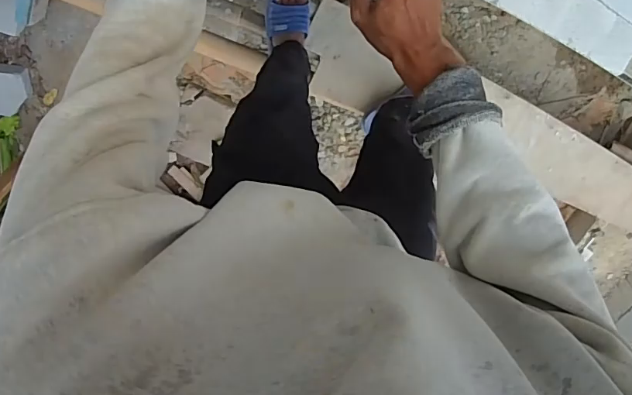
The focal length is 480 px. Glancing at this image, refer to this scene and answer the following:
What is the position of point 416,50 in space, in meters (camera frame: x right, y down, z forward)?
(0.093, -0.133, 0.416)

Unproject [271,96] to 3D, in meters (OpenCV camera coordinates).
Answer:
(-0.064, -0.145, 0.677)

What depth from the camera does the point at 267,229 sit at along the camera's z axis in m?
0.362

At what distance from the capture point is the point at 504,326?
0.326 metres

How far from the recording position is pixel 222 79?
169.3 cm

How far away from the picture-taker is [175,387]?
0.219m

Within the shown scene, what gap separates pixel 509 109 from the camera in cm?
144.5

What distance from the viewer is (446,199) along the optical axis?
0.422m

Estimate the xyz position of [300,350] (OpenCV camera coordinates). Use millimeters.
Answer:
(-8, 84, 250)

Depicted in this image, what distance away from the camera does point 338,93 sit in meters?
1.317

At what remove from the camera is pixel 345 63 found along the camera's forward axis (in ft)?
4.161

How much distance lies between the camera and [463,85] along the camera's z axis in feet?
1.321
